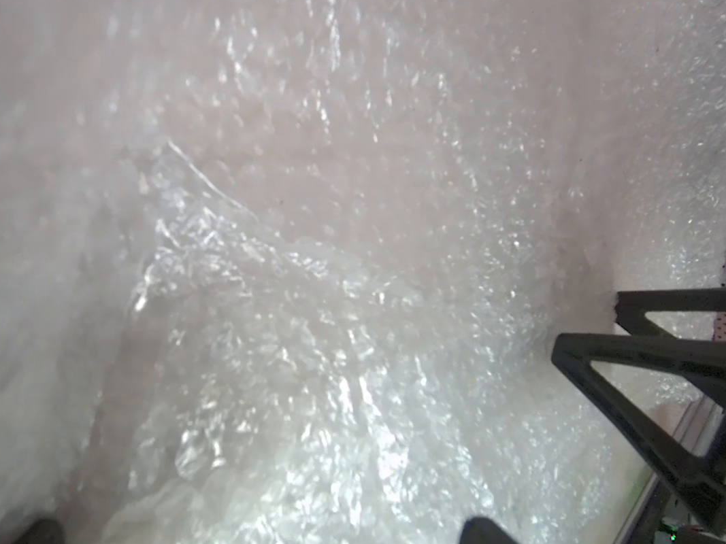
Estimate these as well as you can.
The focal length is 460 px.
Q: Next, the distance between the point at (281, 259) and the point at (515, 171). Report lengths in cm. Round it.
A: 13 centimetres.
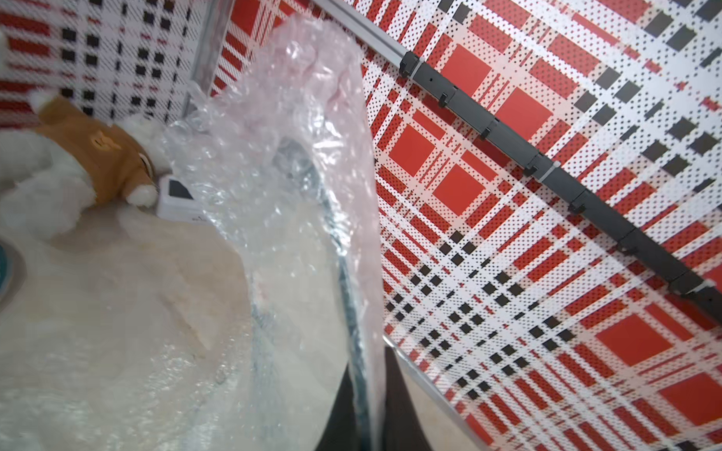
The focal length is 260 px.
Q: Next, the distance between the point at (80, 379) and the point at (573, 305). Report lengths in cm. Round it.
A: 73 centimetres.
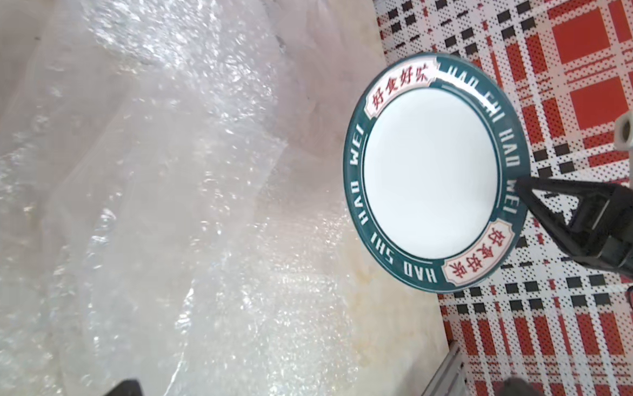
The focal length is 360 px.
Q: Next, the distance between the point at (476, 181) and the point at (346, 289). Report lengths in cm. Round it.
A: 20 centimetres.
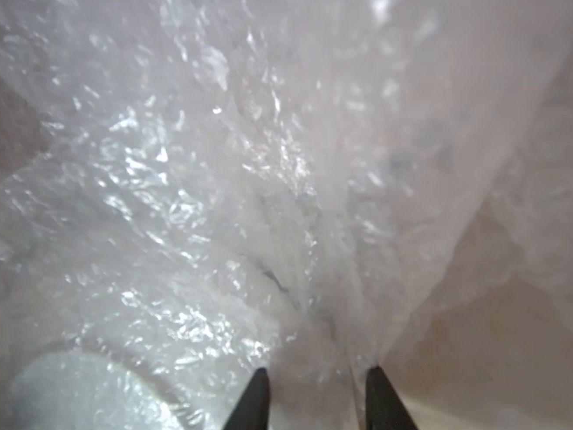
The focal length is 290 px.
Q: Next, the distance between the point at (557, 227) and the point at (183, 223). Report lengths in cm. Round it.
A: 12 centimetres.
